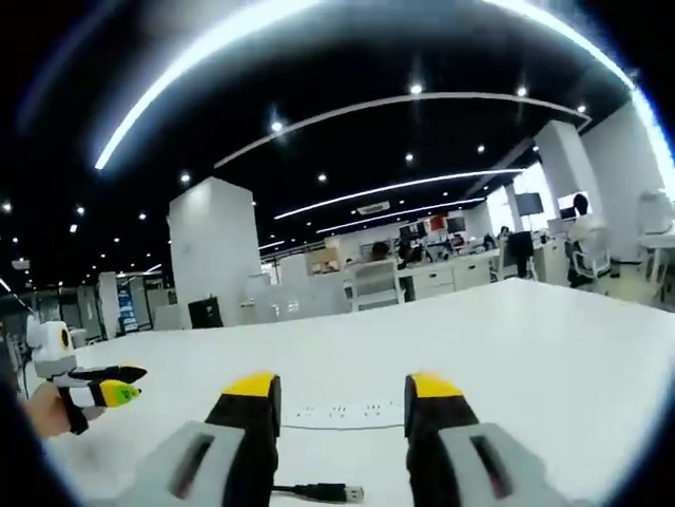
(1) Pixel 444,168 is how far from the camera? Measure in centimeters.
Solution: Around 423.2 centimeters.
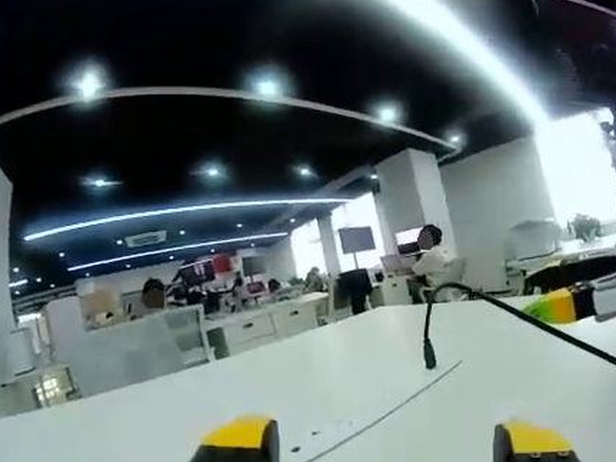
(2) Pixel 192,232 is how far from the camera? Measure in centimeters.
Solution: Around 589.1 centimeters.
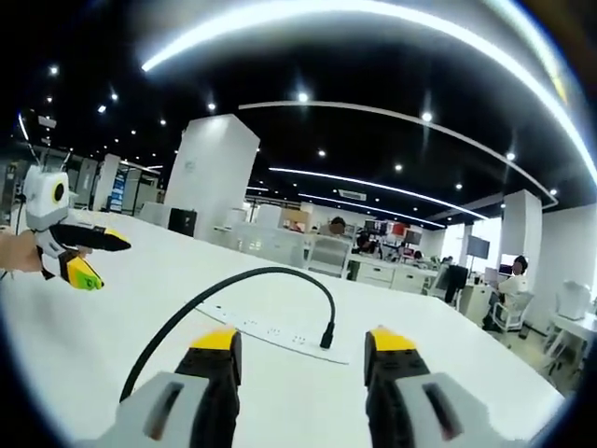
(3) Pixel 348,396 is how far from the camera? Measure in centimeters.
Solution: Around 16.6 centimeters.
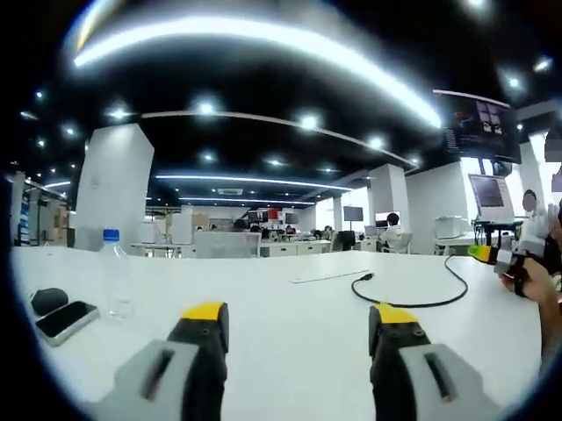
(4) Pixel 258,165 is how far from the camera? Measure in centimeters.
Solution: Around 470.6 centimeters.
